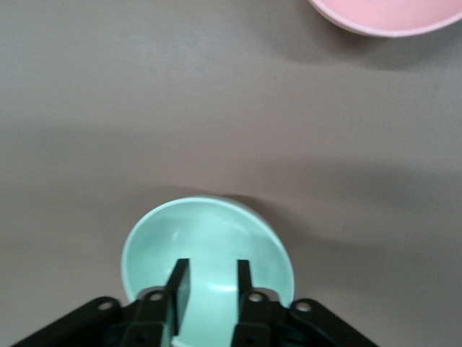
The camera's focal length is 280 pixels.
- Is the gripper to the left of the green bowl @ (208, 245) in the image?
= no
